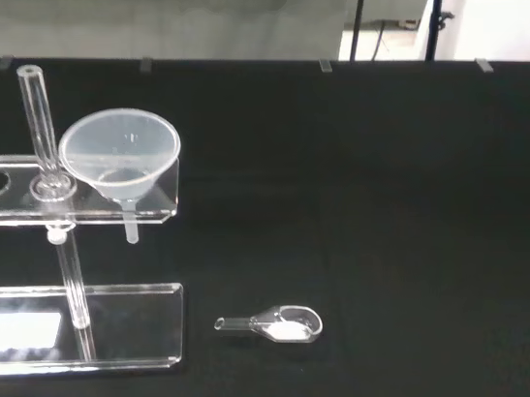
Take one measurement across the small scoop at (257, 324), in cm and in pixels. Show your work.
True size ≈ 10.7 cm
Endpoints: (214, 324), (322, 324)
Size in the image = 322 - 214 = 108 px
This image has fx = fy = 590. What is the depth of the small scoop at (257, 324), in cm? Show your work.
Depth = focal length · true size / size in the image = 590 · 10.7 / 108 = 58.5 cm
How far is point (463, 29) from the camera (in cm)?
135.7
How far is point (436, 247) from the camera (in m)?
0.70
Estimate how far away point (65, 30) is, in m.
1.44
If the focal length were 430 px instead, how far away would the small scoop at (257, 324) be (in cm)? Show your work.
Depth = focal length · true size / size in the image = 430 · 10.7 / 108 = 42.6 cm
